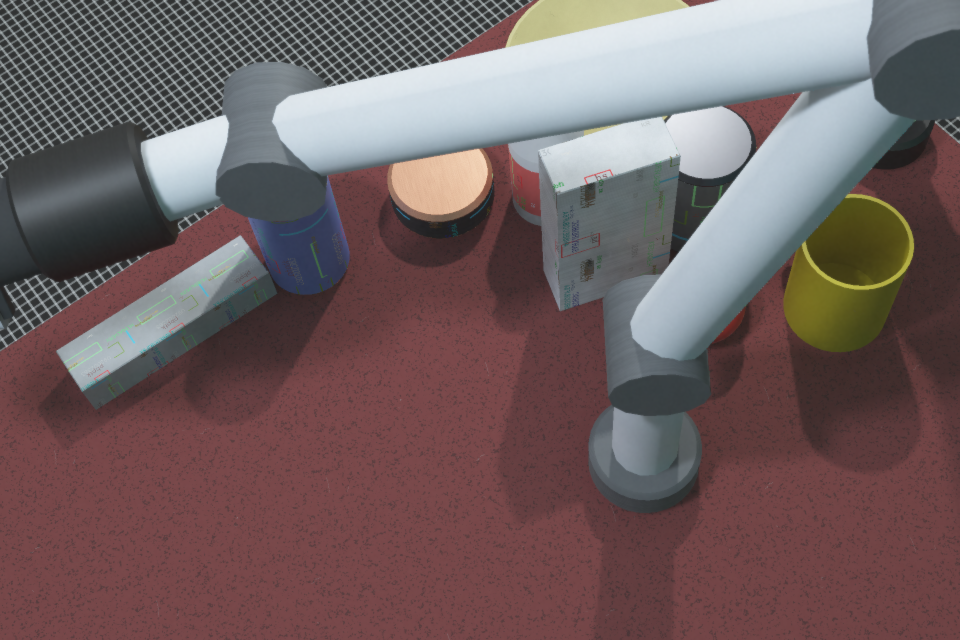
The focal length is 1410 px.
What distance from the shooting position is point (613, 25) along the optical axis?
26.17 inches

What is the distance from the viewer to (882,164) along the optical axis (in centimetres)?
113.6

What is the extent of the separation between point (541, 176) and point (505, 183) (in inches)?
6.85

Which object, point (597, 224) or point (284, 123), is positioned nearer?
point (284, 123)

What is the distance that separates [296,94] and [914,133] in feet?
1.84

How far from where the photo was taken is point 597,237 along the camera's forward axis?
1023 millimetres

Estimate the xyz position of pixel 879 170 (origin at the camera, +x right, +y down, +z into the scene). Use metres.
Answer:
(0.324, -0.121, 1.146)

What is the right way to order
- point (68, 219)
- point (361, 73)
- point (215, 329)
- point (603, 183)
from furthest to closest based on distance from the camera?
point (361, 73), point (215, 329), point (603, 183), point (68, 219)

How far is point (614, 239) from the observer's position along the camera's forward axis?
1033 mm

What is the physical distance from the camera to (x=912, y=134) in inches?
44.04

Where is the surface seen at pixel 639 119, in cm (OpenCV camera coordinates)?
(7.5, -9.5, 66.7)

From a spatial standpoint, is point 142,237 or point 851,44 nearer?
point 851,44

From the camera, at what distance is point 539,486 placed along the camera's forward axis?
1041 millimetres

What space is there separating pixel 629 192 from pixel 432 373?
8.63 inches

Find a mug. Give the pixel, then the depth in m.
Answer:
(850,257), 1.093 m

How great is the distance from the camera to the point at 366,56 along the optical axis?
2.24m

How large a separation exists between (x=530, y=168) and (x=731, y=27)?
460 millimetres

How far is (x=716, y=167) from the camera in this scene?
1028mm
